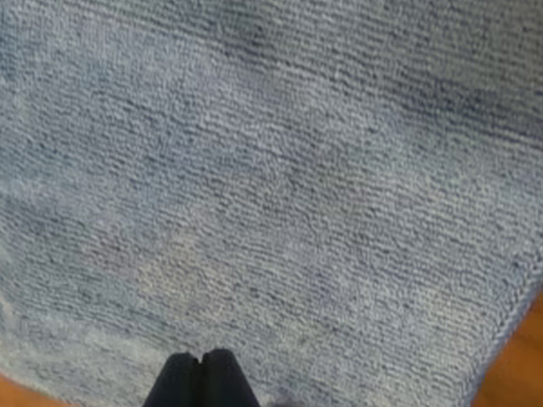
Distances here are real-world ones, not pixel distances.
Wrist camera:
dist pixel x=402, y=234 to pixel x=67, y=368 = 12.5 centimetres
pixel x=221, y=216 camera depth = 16.2 centimetres
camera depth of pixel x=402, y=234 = 15.6 centimetres
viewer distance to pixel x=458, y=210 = 15.0 centimetres
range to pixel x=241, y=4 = 13.5 centimetres
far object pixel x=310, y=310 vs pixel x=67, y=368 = pixel x=67, y=368
